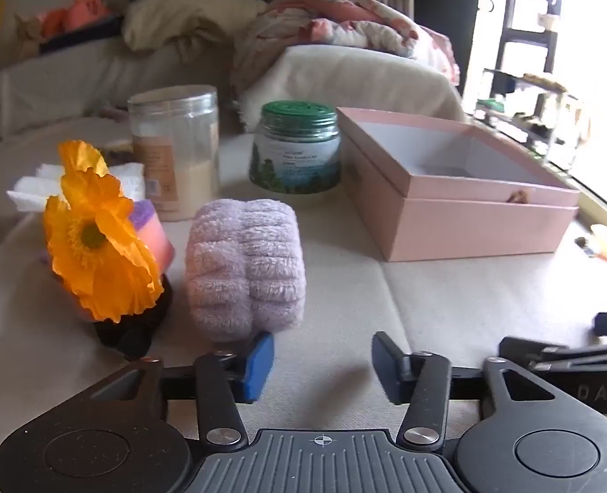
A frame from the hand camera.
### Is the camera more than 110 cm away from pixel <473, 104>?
yes

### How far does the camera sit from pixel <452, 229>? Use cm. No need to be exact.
approx. 22 cm

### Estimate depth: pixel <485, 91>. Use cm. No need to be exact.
approx. 227 cm

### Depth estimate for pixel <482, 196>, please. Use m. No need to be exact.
approx. 0.21 m

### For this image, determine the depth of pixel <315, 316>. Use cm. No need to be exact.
approx. 19 cm

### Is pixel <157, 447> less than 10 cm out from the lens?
yes

